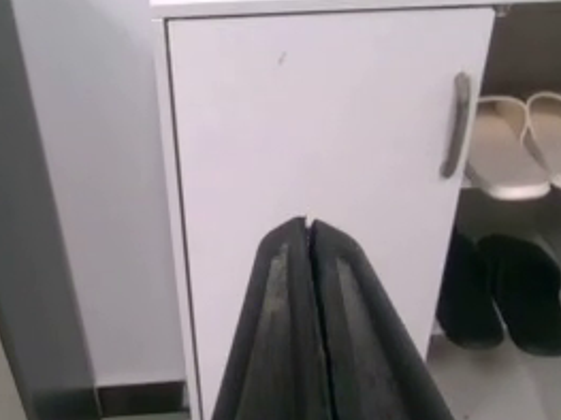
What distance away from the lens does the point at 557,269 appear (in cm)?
86.2

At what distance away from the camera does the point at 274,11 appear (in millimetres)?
501

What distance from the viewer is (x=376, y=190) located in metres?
0.606

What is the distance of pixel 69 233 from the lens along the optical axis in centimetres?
91.4

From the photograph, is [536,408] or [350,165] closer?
[350,165]

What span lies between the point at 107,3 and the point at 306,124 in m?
0.327

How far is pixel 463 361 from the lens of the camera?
1051mm

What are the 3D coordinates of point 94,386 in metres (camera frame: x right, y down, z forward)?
(-0.290, 0.275, 1.062)

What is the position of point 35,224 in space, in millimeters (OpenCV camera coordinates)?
(-271, 17, 766)

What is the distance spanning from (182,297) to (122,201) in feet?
0.983

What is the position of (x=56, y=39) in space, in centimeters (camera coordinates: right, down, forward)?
(-24.6, -18.4, 77.6)

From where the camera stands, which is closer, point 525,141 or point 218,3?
point 218,3

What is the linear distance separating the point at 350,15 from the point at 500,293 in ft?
1.543

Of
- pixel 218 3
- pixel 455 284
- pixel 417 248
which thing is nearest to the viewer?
pixel 218 3

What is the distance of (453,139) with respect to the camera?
0.579 metres

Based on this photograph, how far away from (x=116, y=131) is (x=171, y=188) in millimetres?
308

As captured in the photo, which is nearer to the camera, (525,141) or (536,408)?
(525,141)

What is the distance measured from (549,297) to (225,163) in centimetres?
48.6

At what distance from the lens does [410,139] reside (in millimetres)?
581

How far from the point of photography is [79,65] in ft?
2.610

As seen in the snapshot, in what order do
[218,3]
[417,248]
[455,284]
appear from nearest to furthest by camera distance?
[218,3] → [417,248] → [455,284]

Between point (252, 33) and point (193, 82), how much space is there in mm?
55

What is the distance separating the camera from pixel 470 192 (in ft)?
3.154
